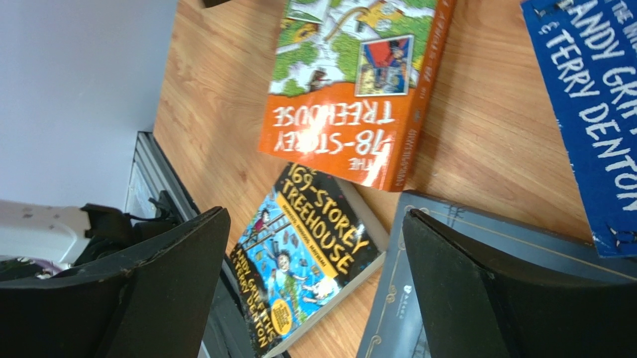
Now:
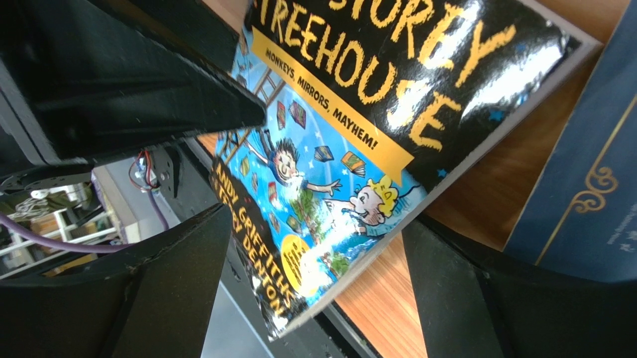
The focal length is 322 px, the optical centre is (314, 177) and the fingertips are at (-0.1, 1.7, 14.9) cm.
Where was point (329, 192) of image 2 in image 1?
[303, 280]
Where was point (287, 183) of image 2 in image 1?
[283, 271]
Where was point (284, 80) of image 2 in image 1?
[290, 222]
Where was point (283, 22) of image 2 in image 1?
[294, 197]
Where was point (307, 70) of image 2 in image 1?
[302, 223]
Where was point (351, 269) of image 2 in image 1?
[308, 320]
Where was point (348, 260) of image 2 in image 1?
[307, 315]
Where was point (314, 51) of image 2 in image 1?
[306, 217]
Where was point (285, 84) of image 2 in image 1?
[290, 224]
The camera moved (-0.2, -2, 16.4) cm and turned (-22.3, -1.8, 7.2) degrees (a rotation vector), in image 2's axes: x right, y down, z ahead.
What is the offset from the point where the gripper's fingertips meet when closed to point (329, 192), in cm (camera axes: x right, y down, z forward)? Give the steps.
Same point in image 1: (303, 280)
Lens distortion: too large to triangulate
Depth by eye ≈ 13.8 cm
Right of the camera = (x - centre x) × depth / focal length = (329 - 314) × 13.8 / 322 = 0.6 cm
Down from the camera = (y - centre y) × depth / focal length = (192 - 177) × 13.8 / 322 = 0.6 cm
Offset = (right, down, depth) - fingertips = (0.6, 0.6, 13.8) - (-0.1, 1.7, 14.9) = (0.7, -1.1, -1.1) cm
Between the fingers? maybe
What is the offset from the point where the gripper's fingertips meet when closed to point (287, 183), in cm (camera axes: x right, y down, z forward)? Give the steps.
Same point in image 1: (283, 271)
Lens distortion: too large to triangulate
Depth by eye ≈ 15.8 cm
Right of the camera = (x - centre x) × depth / focal length = (287 - 314) × 15.8 / 322 = -1.3 cm
Down from the camera = (y - centre y) × depth / focal length = (183 - 177) × 15.8 / 322 = 0.3 cm
Offset = (right, down, depth) - fingertips = (-1.3, 0.3, 15.8) - (-0.1, 1.7, 14.9) = (-1.2, -1.4, 0.9) cm
Between the fingers? no
